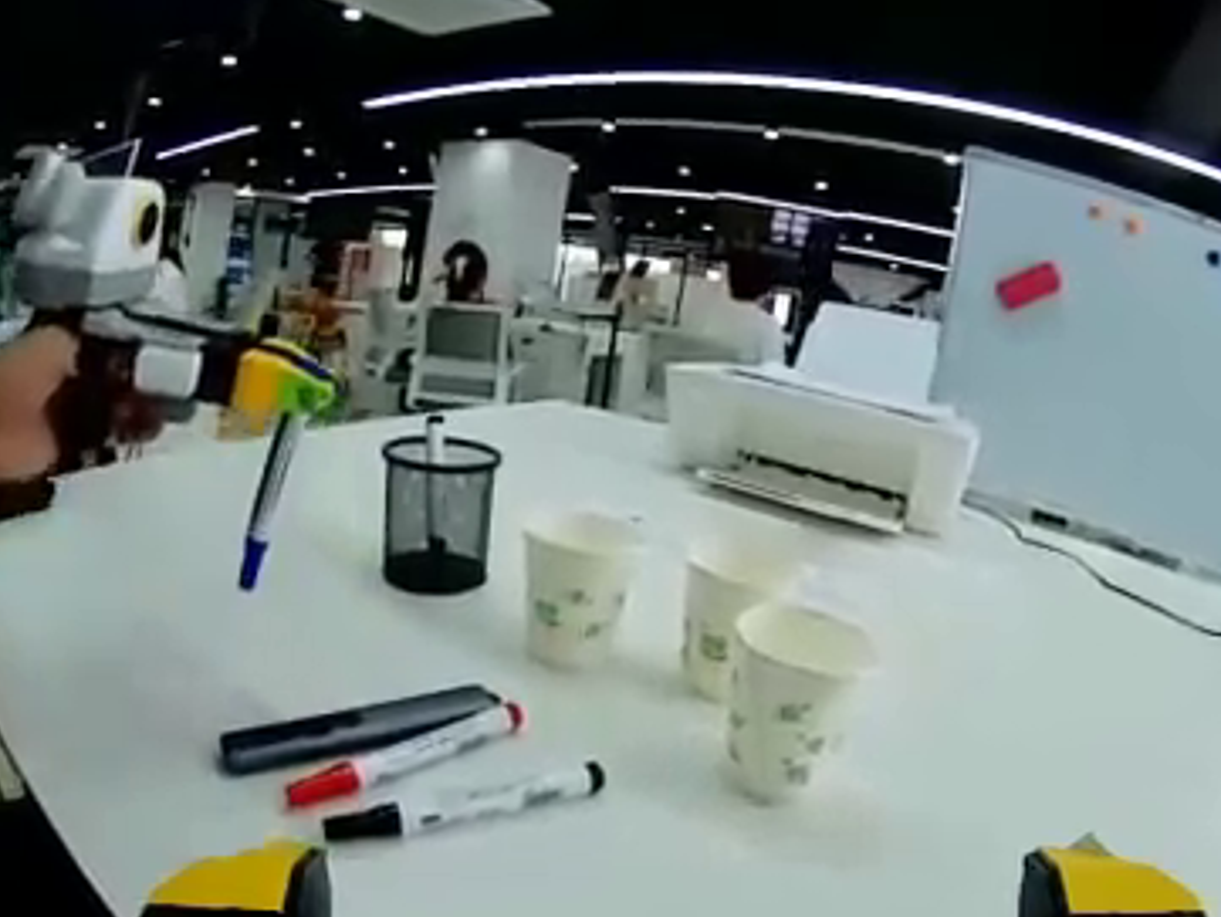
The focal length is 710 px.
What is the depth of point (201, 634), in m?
0.374
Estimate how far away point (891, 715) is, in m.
0.440
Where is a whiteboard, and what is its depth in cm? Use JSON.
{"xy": [1178, 404], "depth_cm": 98.4}
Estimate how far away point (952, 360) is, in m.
1.130
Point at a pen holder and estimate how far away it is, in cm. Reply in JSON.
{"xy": [441, 499], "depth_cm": 47.2}
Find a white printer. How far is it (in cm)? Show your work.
Location: (762, 431)
Edge pixels: (668, 408), (967, 484)
Size in the image = sqrt((967 - 668)**2 + (484 - 408)**2) = 309 px
Actual size ~ 41.9 cm
Distance from the camera = focal length * actual size / size in the image = 710 * 41.9 / 309 = 96.3 cm
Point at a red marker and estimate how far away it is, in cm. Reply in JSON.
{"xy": [448, 742], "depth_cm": 32.5}
